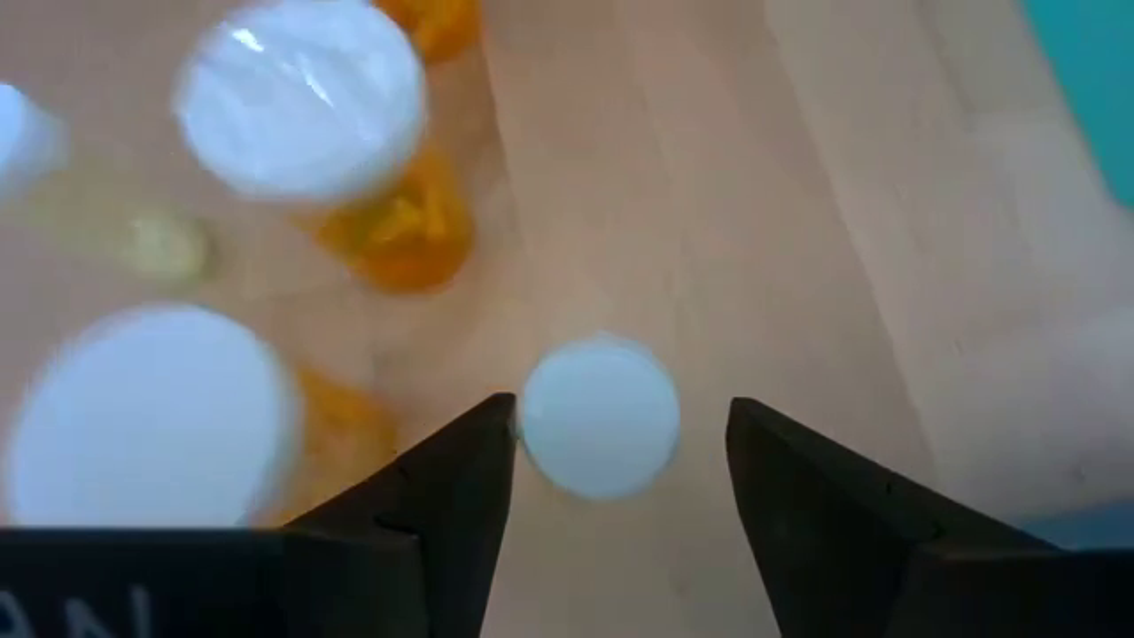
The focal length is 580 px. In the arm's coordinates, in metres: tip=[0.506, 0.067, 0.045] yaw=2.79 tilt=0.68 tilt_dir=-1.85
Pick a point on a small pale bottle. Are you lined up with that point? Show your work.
Small pale bottle: pixel (603, 417)
Where the gripper would land if it went straight down: (625, 424)
Gap right in the picture ≈ -0.003 m
Gap up in the picture ≈ -0.002 m
Picture right, in the arm's axes = (cos(yaw), sin(yaw)) = (cos(2.79), sin(2.79)) = (-0.939, 0.344)
Picture up, in the arm's axes = (-sin(yaw), cos(yaw)) = (-0.344, -0.939)
Move = gap right * picture right + gap up * picture up = -0.003 * (-0.939, 0.344) + (-0.002) * (-0.344, -0.939) = (0.004, 0.001) m
Goal = tip + move = (0.506, 0.067) + (0.004, 0.001) = (0.510, 0.068) m
Length of the move = sqrt(0.004^2 + 0.001^2) = 0.004 m
Lined up (within 0.02 m)? 0.004 < 0.02, so yes
